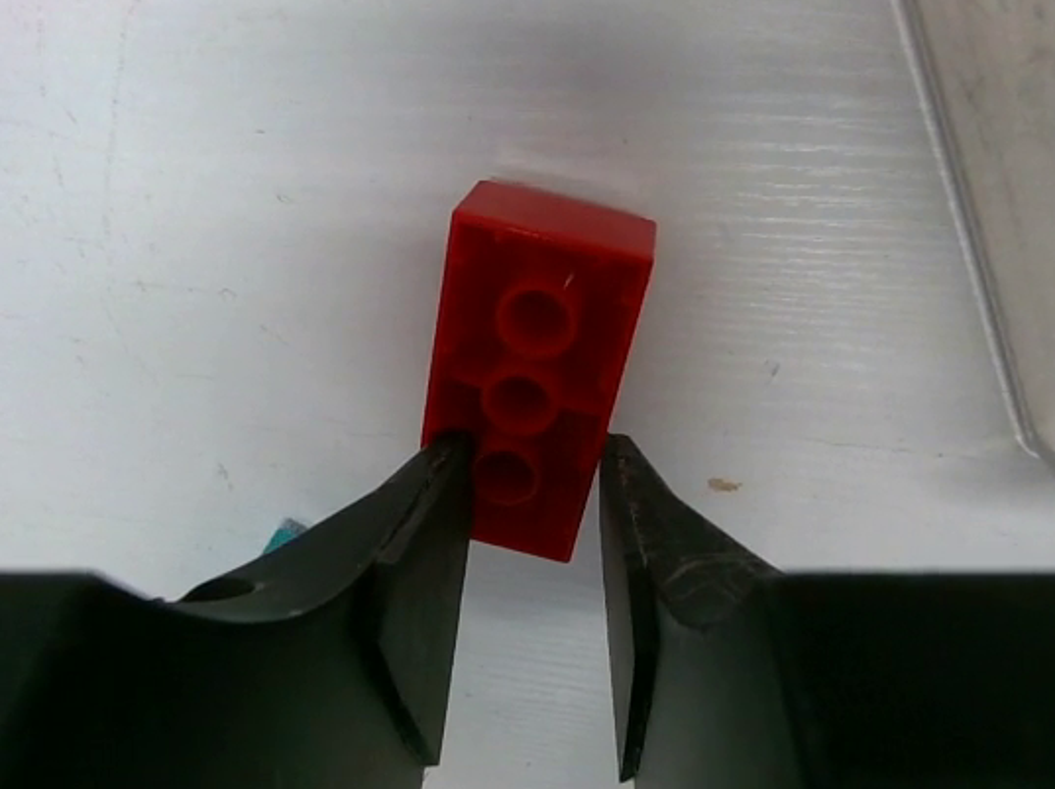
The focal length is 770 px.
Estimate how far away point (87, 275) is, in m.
0.160
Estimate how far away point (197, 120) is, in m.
0.141
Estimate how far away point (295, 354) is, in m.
0.163
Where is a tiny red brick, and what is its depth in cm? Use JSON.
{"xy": [545, 279], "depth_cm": 12.6}
